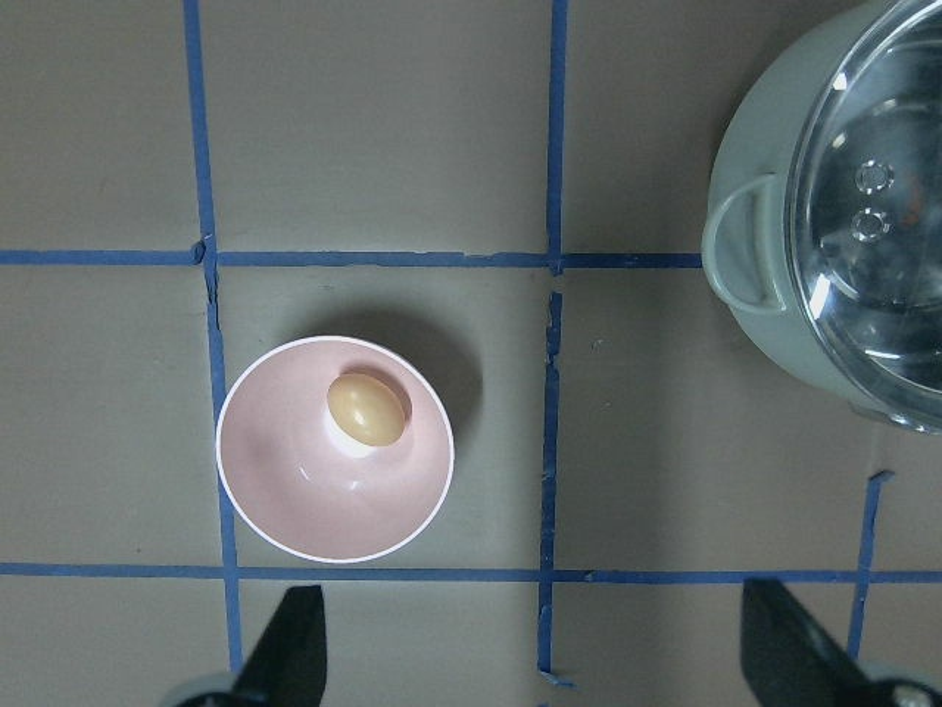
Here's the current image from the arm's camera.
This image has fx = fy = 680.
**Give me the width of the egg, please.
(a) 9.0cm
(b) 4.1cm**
b

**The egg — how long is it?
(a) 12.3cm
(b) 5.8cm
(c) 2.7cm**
b

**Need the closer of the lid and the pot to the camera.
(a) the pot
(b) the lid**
a

